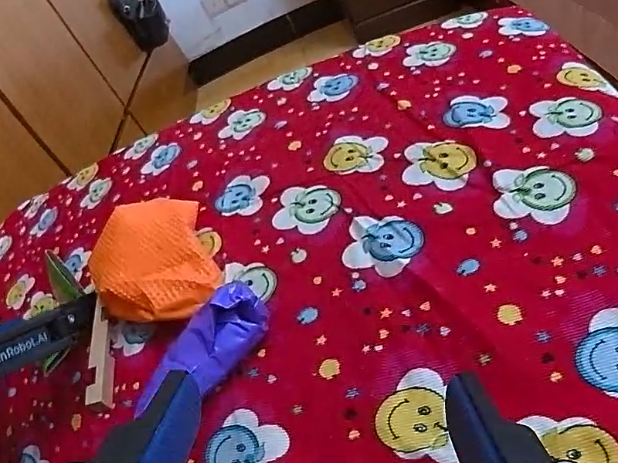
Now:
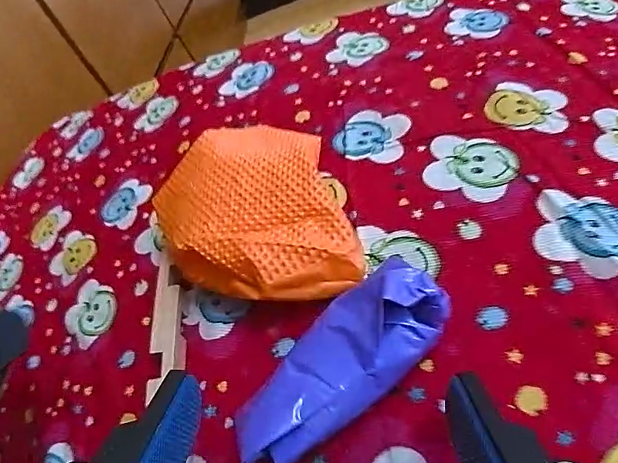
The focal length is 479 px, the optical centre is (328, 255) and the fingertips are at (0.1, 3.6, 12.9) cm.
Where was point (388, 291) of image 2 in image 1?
[216, 299]
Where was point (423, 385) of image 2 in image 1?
[257, 366]
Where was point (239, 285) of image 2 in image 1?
[141, 312]
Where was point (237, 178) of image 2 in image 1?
[138, 239]
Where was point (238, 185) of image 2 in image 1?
[139, 244]
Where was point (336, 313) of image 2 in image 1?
[193, 320]
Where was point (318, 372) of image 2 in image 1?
[182, 360]
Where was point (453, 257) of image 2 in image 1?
[285, 276]
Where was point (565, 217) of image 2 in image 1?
[367, 235]
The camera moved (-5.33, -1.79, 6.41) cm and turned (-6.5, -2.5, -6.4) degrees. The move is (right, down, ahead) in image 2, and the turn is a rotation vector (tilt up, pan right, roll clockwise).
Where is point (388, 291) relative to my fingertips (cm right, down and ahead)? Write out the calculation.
Same point in image 1: (216, 299)
Lens distortion: small
With the camera's turn undone = (216, 299) rotated by (6.5, 2.5, 6.4) degrees = (237, 233)
Disparity in x = 237 - 388 = -151 px
Pixels from centre = 237 - 328 = -91 px
Depth = (focal length * move right - pixels from centre * move ahead) / disparity = (479 * (-5.33) - (-91) * 6.41) / (-151) = (-2553.07 - (-583.31)) / (-151) = -1969.76 / (-151) = 13.0 cm
Right of the camera = (x - centre x) * depth / focal length = (388 - 328) * 13.0 / 479 = 1.6 cm
Down from the camera = (y - centre y) * depth / focal length = (291 - 255) * 13.0 / 479 = 1.0 cm
From the fingertips = (right, down, depth) - fingertips = (1.6, 1.0, 13.0) - (0.1, 3.6, 12.9) = (1.5, -2.6, 0.1) cm
Is that point where the fingertips would close? no
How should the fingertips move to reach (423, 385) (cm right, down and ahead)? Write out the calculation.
Same point in image 1: (257, 366)
Lens distortion: small
With the camera's turn undone = (257, 366) rotated by (6.5, 2.5, 6.4) degrees = (271, 302)
Disparity in x = 271 - 423 = -152 px
Pixels from centre = 271 - 328 = -57 px
Depth = (focal length * move right - pixels from centre * move ahead) / disparity = (479 * (-5.33) - (-57) * 6.41) / (-152) = (-2553.07 - (-365.37)) / (-152) = -2187.7 / (-152) = 14.4 cm
Right of the camera: about 3.0 cm
Down from the camera: about 4.1 cm
From the fingertips = (right, down, depth) - fingertips = (3.0, 4.1, 14.4) - (0.1, 3.6, 12.9) = (2.9, 0.5, 1.5) cm
Is that point where the fingertips would close? maybe
